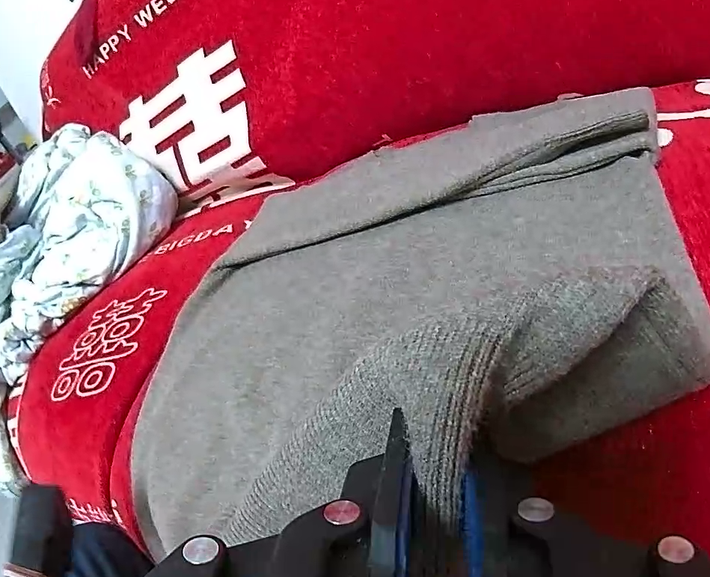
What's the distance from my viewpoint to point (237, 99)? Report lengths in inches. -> 25.9
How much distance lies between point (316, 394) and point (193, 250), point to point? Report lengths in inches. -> 17.7
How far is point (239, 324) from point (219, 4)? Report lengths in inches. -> 21.6
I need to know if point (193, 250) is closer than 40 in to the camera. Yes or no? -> yes
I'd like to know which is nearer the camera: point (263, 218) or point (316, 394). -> point (316, 394)
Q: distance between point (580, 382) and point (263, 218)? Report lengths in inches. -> 17.2
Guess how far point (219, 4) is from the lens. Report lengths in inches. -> 23.9
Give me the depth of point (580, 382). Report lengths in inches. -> 4.8
